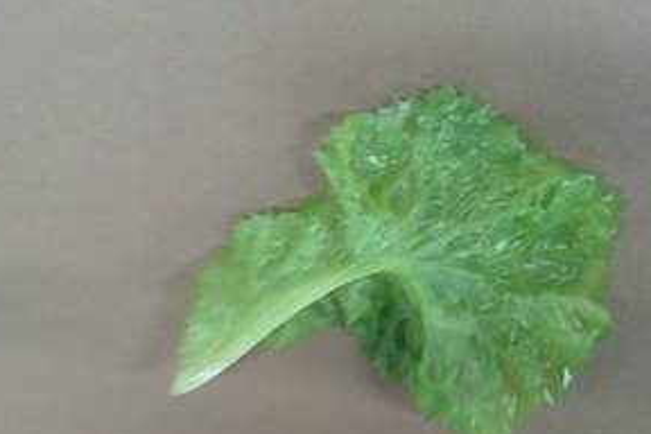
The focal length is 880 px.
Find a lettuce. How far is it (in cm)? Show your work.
Location: (453, 240)
Edges: (235, 226), (605, 288)
Span in the image = sqrt((605 - 235)^2 + (288 - 226)^2) = 375 px
True span: about 14.1 cm
Distance = focal length * true span / span in the image = 880 * 14.1 / 375 = 33.1 cm
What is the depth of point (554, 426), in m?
0.362
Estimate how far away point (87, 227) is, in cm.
32.6
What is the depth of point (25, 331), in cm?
33.8
